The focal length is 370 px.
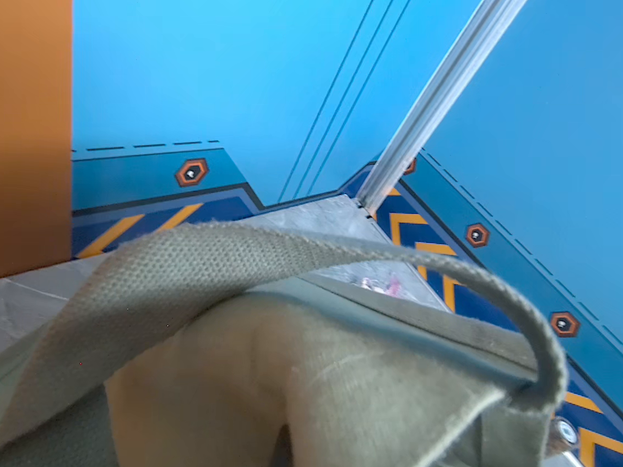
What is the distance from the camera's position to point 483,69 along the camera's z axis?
2.116ft

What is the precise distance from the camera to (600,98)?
544 mm

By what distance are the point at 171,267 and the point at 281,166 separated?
0.490 m

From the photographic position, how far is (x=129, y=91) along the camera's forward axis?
13.44 inches

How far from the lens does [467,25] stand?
2.011ft

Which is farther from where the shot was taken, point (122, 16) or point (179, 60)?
point (179, 60)

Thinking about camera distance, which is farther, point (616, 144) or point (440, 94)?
point (440, 94)

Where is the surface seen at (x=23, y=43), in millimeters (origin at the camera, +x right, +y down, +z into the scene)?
(-210, -129, 267)

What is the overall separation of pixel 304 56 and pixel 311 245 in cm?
40.3

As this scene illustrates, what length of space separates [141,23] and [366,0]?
0.869 ft

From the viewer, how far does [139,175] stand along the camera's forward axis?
41.8 centimetres

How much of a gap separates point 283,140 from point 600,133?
47.4 cm

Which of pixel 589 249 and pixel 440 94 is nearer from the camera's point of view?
pixel 589 249

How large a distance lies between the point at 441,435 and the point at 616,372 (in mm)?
724

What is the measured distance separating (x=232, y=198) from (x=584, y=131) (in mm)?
547

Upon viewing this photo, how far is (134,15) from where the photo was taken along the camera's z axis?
300 mm

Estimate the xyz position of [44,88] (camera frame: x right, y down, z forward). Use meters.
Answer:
(-0.216, -0.109, 0.296)

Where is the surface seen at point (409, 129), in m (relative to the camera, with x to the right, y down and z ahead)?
(0.193, -0.193, 0.732)

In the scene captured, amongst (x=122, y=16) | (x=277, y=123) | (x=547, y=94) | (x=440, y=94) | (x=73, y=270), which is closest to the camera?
(x=122, y=16)

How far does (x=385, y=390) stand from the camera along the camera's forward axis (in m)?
0.087

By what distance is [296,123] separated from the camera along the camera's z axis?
1.733 feet

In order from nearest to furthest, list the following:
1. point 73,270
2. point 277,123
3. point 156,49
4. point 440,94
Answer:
point 156,49 → point 73,270 → point 277,123 → point 440,94

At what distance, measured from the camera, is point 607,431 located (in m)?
0.628
